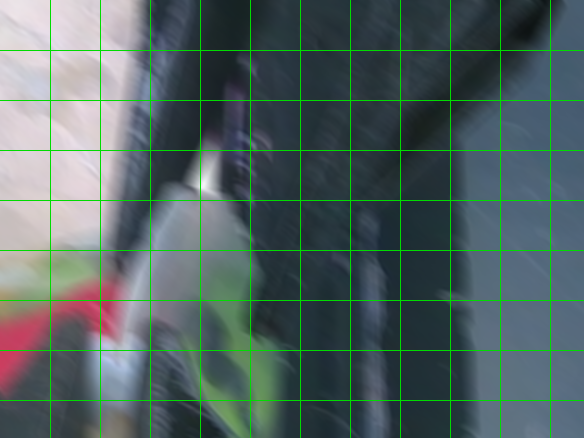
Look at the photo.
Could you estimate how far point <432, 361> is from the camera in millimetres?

422

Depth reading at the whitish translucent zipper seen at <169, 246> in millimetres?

142

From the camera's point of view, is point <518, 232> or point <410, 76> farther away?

point <518, 232>

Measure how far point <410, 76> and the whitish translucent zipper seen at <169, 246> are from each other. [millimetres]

47

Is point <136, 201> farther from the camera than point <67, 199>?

No

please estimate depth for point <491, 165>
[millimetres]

465

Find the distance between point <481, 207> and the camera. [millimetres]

455

